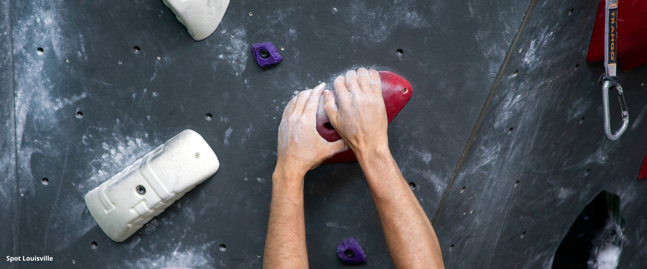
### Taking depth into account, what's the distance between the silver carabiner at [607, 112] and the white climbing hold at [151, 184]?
30.6 in

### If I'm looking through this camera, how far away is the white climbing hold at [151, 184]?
35.8 in

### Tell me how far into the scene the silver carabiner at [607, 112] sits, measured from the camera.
31.8 in

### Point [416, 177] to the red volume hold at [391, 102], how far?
6.0 in

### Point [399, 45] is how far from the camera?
34.4 in

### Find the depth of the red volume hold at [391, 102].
33.2 in

